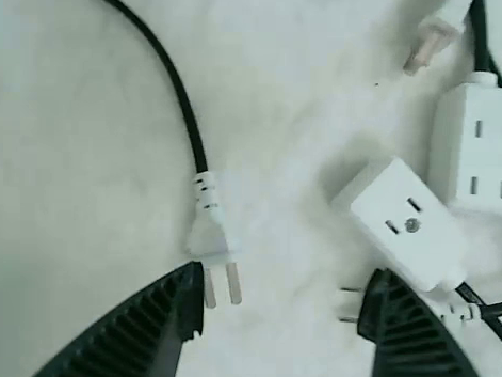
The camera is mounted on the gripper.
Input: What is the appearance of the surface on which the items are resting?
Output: The items rest on a pale, off-white surface with faint mottling.
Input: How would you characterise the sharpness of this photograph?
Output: The image is somewhat soft and lacks fine detail.
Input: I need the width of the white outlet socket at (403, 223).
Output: 1.1 inches
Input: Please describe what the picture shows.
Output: The picture shows white electrical plugs and outlet blocks with dark cords on a pale surface, with two black, ridged gripper fingers at the lower edge.
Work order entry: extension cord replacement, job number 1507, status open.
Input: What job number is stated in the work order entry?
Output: Job number 1507
